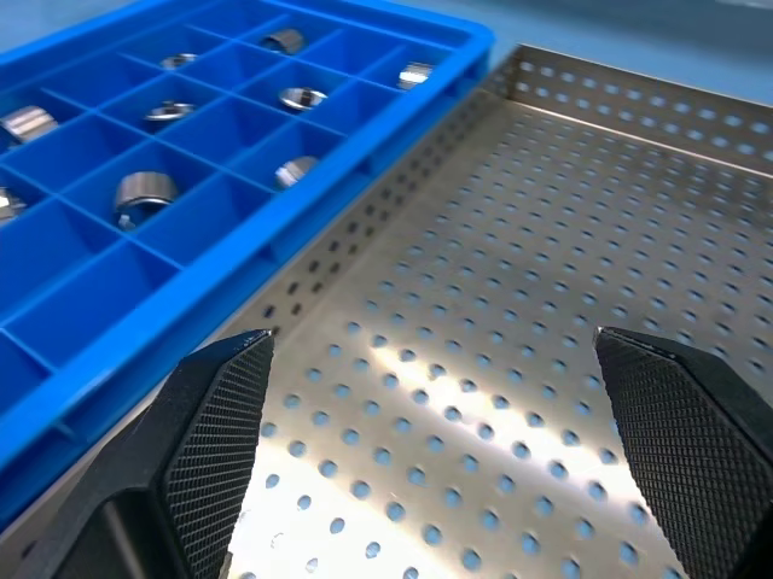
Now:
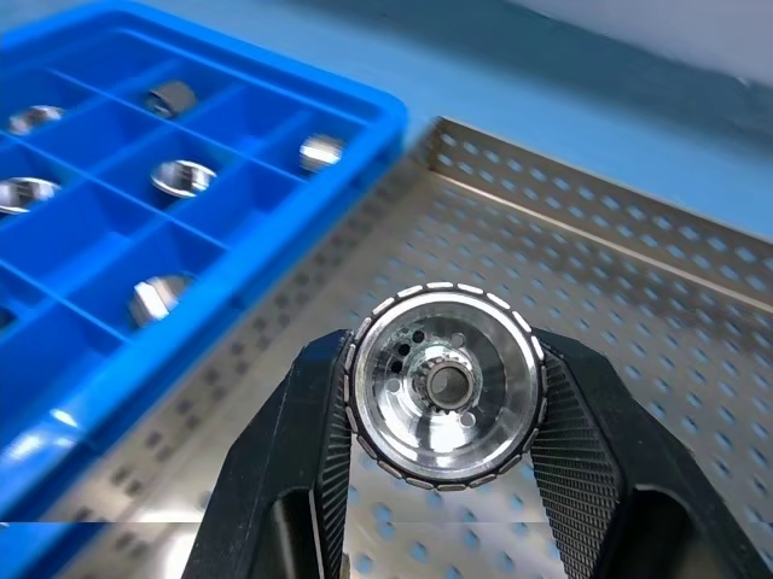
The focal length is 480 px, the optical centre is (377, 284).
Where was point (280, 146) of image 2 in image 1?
[380, 73]
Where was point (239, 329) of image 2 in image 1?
[370, 188]
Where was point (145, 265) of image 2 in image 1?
[284, 152]
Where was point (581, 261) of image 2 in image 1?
[654, 163]
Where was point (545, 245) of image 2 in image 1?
[619, 152]
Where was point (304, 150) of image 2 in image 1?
[401, 75]
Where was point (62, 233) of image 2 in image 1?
[211, 139]
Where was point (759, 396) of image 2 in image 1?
out of view
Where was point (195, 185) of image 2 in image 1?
[312, 103]
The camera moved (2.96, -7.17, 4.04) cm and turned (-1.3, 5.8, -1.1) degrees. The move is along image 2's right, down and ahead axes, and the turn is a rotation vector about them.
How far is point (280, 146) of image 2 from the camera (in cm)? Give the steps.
Same point in image 1: (380, 73)
Lens distortion: small
With the camera's turn undone = (380, 73) rotated by (1.3, -5.8, 1.1) degrees = (335, 59)
Shift in y = 59 - 146 = -87 px
Pixels from centre = 59 - 284 = -225 px
Depth = (focal length * move down - pixels from centre * move ahead) / shift = (480 * (-7.17) - (-225) * 4.04) / (-87) = (-3441.6 - (-909)) / (-87) = -2532.6 / (-87) = 29.1 cm
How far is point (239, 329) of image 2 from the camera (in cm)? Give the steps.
Same point in image 1: (370, 188)
Lens distortion: small
With the camera's turn undone = (370, 188) rotated by (1.3, -5.8, 1.1) degrees = (323, 175)
Shift in y = 175 - 329 = -154 px
Pixels from centre = 175 - 284 = -109 px
Depth = (focal length * move down - pixels from centre * move ahead) / shift = (480 * (-7.17) - (-109) * 4.04) / (-154) = (-3441.6 - (-440.36)) / (-154) = -3001.24 / (-154) = 19.5 cm
